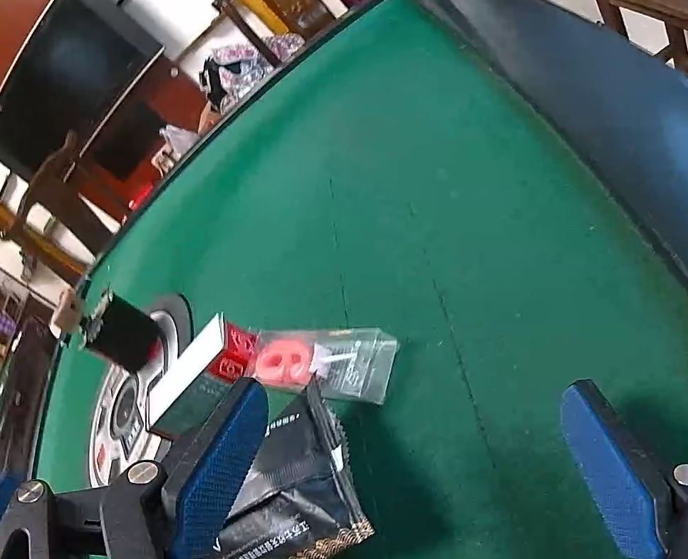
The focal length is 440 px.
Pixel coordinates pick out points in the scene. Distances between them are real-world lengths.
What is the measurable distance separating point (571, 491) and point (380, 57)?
0.368 meters

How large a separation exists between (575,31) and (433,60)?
0.390 feet

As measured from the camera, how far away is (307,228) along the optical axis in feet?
0.931

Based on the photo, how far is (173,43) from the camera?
6.198 ft

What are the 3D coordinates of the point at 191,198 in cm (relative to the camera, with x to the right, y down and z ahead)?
(-18.8, -9.6, 50.9)

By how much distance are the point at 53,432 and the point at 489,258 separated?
66.1cm

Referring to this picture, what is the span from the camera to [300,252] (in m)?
0.274

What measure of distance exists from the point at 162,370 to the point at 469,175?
0.894 feet

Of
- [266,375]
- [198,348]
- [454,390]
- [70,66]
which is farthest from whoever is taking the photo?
[70,66]

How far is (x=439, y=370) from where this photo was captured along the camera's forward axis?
0.164 meters

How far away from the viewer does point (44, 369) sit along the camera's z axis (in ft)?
5.586

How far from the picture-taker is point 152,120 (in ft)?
6.983

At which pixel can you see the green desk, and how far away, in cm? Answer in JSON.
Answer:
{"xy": [492, 215], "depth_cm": 18.4}

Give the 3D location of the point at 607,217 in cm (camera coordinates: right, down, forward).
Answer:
(9.9, -2.3, 14.3)

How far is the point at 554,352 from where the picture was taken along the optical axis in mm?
135

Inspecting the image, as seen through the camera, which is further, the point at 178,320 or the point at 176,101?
the point at 176,101

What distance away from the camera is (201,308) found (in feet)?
1.094

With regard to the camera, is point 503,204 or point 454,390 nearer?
point 454,390
